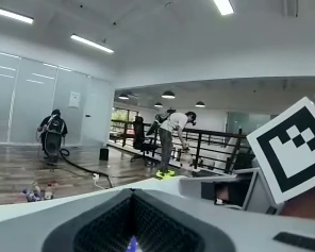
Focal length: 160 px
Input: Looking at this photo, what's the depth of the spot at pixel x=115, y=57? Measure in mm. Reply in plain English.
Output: The range from the camera to the spot at pixel x=115, y=57 is 5035 millimetres.
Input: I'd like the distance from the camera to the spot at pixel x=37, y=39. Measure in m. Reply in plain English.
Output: The camera is separated from the spot at pixel x=37, y=39 by 3.089 metres.
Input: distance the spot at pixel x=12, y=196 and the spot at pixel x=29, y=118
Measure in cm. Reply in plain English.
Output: Between the spot at pixel x=12, y=196 and the spot at pixel x=29, y=118, the distance is 278.3 centimetres.
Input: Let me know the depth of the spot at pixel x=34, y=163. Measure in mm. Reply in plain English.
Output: The distance from the camera to the spot at pixel x=34, y=163 is 2299 millimetres.
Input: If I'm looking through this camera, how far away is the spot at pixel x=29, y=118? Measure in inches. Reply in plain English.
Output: Looking through the camera, the spot at pixel x=29, y=118 is about 126.9 inches away.
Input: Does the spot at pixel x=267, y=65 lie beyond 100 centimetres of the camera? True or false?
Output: True
